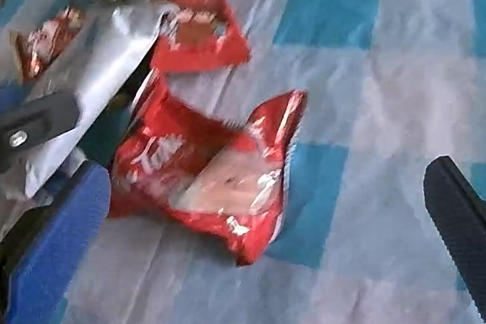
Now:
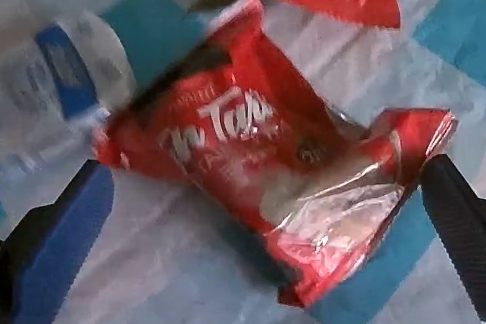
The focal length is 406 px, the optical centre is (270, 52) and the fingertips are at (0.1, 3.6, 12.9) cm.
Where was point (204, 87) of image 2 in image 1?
[135, 145]
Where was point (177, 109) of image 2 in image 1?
[120, 164]
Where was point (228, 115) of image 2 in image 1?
[153, 156]
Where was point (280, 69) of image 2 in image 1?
[182, 113]
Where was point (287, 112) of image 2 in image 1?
[196, 137]
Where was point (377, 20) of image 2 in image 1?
[232, 58]
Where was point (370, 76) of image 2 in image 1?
[253, 84]
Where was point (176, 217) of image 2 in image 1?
[170, 244]
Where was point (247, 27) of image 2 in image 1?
[154, 95]
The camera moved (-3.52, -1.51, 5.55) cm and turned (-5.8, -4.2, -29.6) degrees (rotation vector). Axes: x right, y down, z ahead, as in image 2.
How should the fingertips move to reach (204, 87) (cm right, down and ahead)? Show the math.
Match in image 1: (135, 145)
Lens distortion: too large to triangulate
Depth by eye ≈ 11.6 cm
Right of the camera = (x - centre x) × depth / focal length = (204 - 270) × 11.6 / 406 = -1.9 cm
Down from the camera = (y - centre y) × depth / focal length = (87 - 52) × 11.6 / 406 = 1.0 cm
Offset = (right, down, depth) - fingertips = (-1.9, 1.0, 11.6) - (0.1, 3.6, 12.9) = (-2.0, -2.6, -1.3) cm
Between the fingers? no
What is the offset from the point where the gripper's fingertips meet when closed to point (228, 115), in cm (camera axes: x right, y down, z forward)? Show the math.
Match in image 1: (153, 156)
Lens distortion: too large to triangulate
Depth by eye ≈ 11.4 cm
Right of the camera = (x - centre x) × depth / focal length = (228 - 270) × 11.4 / 406 = -1.2 cm
Down from the camera = (y - centre y) × depth / focal length = (115 - 52) × 11.4 / 406 = 1.8 cm
Offset = (right, down, depth) - fingertips = (-1.2, 1.8, 11.4) - (0.1, 3.6, 12.9) = (-1.3, -1.8, -1.5) cm
Between the fingers? no
